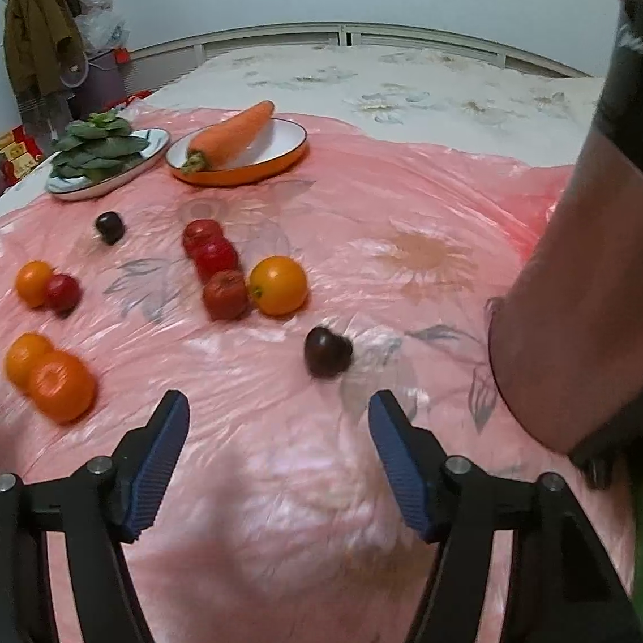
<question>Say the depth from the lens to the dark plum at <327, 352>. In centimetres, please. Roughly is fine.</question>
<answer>Its depth is about 18 cm.</answer>
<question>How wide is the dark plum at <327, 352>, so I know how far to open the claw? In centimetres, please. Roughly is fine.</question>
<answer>3 cm, roughly.</answer>
